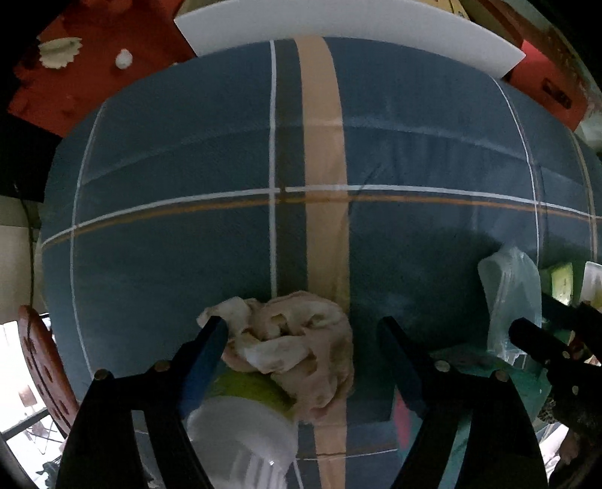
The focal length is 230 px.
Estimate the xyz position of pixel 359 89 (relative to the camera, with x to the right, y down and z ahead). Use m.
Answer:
(0.043, -0.121, 0.129)

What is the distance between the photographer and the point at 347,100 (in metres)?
0.130

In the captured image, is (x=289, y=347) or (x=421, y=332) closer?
(x=289, y=347)

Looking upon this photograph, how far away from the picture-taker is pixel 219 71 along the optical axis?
0.134 m

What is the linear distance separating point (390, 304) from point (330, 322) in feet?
0.144

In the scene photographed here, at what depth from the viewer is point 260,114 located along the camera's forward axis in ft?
0.435

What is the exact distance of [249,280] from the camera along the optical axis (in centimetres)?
13.7

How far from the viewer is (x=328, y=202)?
0.133 meters

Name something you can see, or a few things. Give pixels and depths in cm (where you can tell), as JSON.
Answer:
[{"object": "large blue plaid pillow", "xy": [187, 158], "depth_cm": 13.5}, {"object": "white foam board", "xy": [338, 22]}, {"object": "crumpled beige cloth", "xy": [297, 338], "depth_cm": 10.8}]

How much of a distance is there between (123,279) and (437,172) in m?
0.241

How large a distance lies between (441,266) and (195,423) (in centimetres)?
16.5

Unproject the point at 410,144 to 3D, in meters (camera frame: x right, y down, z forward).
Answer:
(0.075, -0.077, 0.129)

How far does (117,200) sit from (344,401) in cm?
23.0

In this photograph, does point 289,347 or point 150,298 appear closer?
point 289,347

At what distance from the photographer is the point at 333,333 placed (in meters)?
0.118

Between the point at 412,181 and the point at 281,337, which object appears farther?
the point at 412,181

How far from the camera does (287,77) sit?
0.430 feet

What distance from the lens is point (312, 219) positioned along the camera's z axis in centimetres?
13.4
